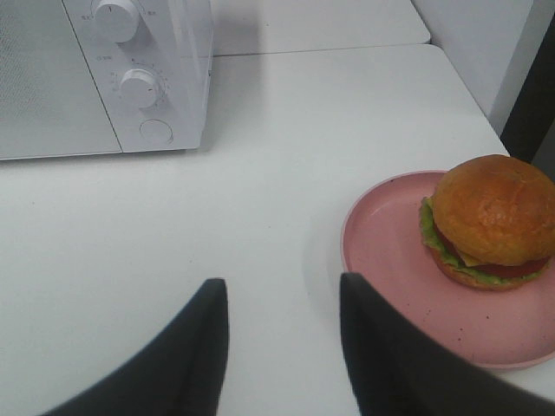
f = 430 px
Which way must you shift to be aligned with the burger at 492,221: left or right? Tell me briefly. Right, no doubt.
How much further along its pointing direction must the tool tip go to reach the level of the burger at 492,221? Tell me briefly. Something like 208 mm.
